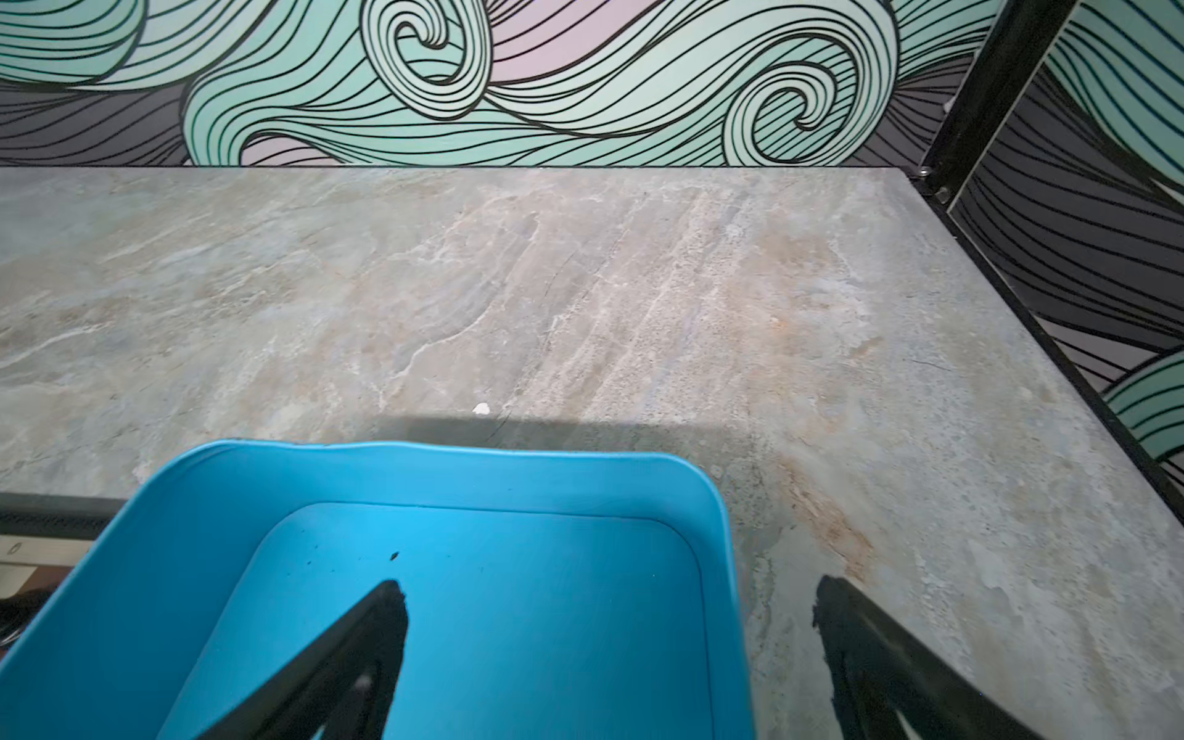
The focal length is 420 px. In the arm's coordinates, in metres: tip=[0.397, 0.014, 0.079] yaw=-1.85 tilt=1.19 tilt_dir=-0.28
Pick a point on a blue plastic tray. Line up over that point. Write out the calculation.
Blue plastic tray: pixel (565, 571)
Spot straight below the gripper: (603, 659)
Gap right in the image: about -0.015 m
Gap up in the image: about 0.028 m
Image right, in the arm's axes = (cos(yaw), sin(yaw)) = (cos(-1.85), sin(-1.85)) = (-0.276, -0.961)
Image up, in the arm's axes = (-sin(yaw), cos(yaw)) = (0.961, -0.276)
Move = gap right * image right + gap up * image up = -0.015 * (-0.276, -0.961) + 0.028 * (0.961, -0.276) = (0.031, 0.007) m
Goal = tip + move = (0.397, 0.014) + (0.031, 0.007) = (0.428, 0.021) m
Length of the move = sqrt(0.031^2 + 0.007^2) = 0.032 m
Lined up to begin with (within 0.02 m)? 0.032 >= 0.02, so no
